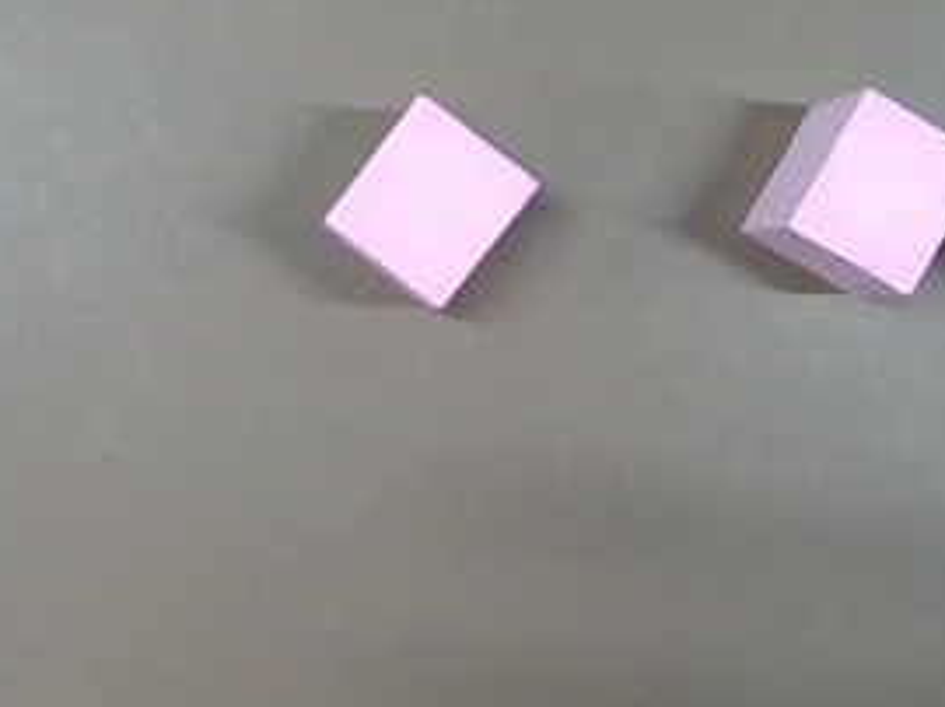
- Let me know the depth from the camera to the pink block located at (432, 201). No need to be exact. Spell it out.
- Twenty-one inches
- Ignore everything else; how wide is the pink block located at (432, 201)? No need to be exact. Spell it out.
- Two inches
